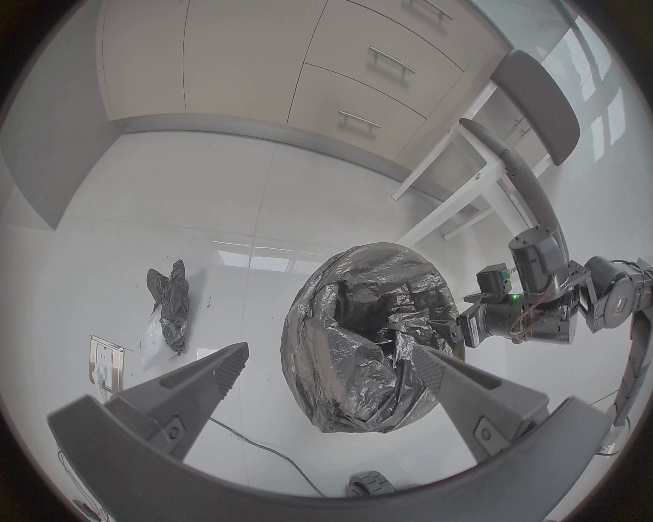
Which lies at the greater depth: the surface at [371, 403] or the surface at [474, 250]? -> the surface at [474, 250]
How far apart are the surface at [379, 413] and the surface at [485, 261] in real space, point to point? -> 1.251 metres
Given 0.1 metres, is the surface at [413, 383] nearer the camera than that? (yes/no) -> no
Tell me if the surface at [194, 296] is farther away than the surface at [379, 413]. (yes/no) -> yes
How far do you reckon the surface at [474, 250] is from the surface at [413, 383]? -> 1.077 metres
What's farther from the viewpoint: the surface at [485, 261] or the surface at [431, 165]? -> the surface at [485, 261]
